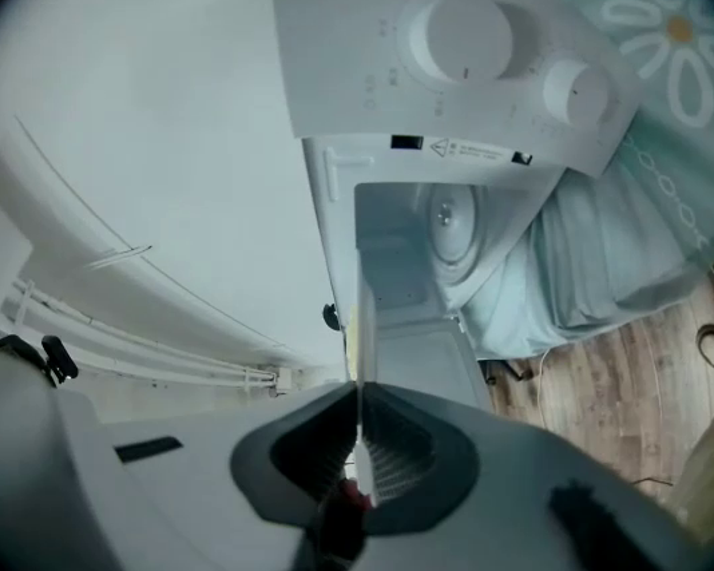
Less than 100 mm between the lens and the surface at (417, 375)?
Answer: No
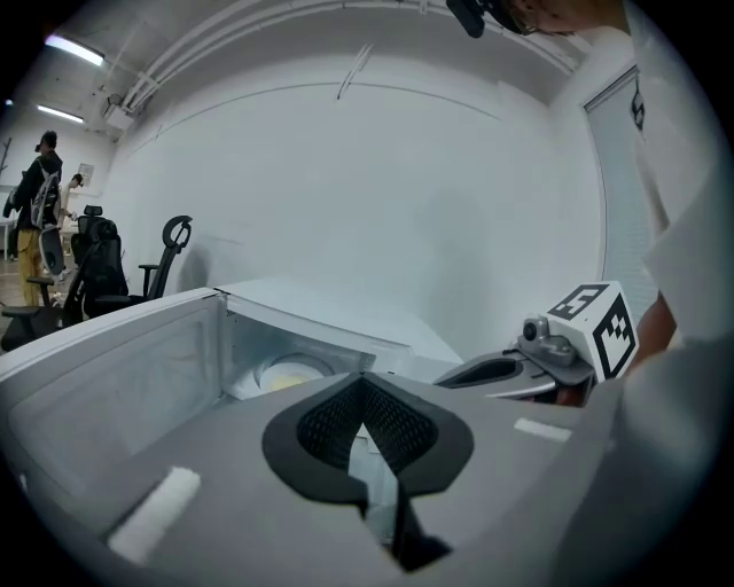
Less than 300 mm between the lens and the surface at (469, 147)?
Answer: No
